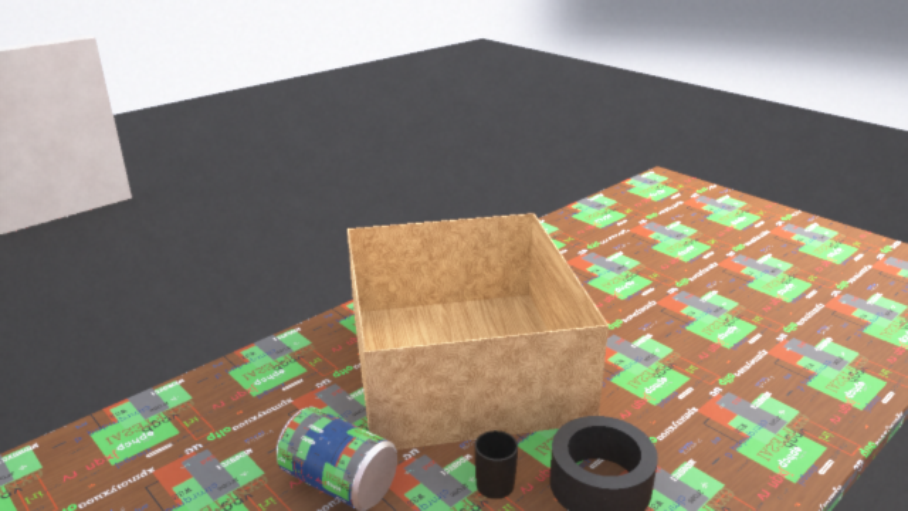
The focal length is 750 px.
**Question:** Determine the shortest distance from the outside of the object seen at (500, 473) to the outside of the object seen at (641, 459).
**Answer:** 3.6 centimeters.

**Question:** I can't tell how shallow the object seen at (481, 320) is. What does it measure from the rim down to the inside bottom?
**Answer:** 13.7 centimeters.

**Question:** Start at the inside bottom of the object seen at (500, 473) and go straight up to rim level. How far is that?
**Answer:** 5.2 centimeters.

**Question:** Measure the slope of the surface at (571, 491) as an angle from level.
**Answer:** 90°.

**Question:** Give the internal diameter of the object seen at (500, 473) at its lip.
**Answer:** 4.1 centimeters.

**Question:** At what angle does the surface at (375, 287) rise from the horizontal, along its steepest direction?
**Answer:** 90°.

